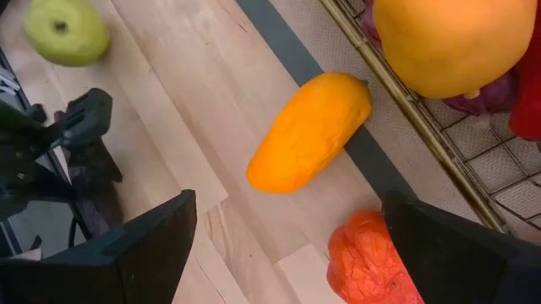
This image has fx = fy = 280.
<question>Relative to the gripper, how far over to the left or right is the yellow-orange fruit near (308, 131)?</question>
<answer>I'd say 1.9 centimeters to the right.</answer>
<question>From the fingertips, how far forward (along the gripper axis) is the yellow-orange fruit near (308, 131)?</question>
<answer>That'd be 9.3 centimeters.</answer>
